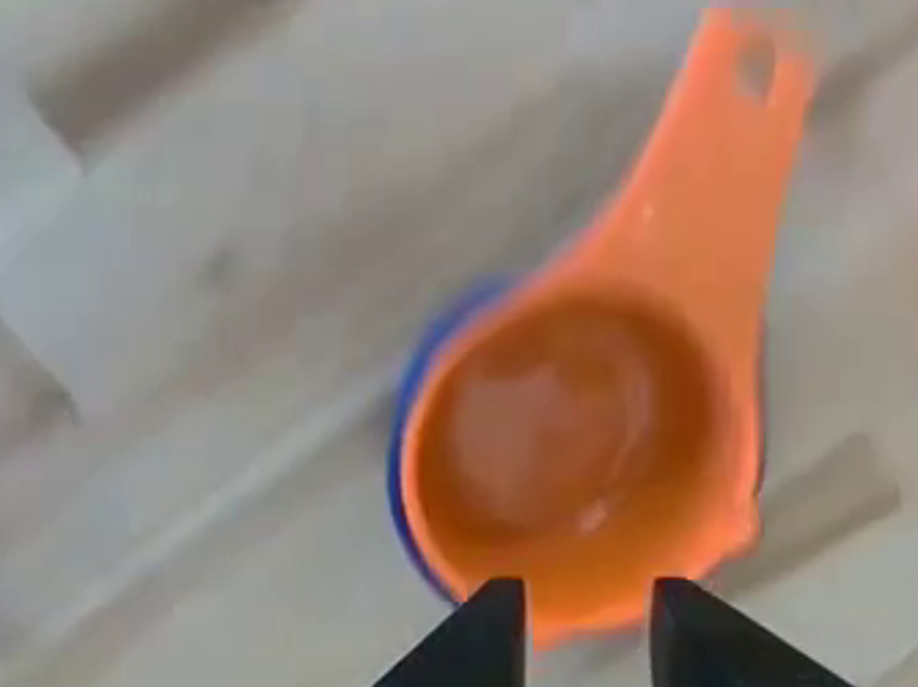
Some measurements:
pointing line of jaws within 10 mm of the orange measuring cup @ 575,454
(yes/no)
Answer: No.
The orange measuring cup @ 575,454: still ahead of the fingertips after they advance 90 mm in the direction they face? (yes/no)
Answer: Yes.
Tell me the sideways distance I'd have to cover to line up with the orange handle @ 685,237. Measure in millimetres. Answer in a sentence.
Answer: Seen from the wrist camera, the orange handle @ 685,237 is offset from the fingertips by 25 mm right.
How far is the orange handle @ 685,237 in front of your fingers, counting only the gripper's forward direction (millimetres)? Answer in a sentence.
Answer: The forward distance from the fingertips along the tool axis to the orange handle @ 685,237 is 95 mm.
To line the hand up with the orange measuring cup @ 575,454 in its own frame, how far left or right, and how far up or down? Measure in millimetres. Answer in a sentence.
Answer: The alignment correction needed for the orange measuring cup @ 575,454 in the end effector's frame is 5 mm right and 22 mm down.
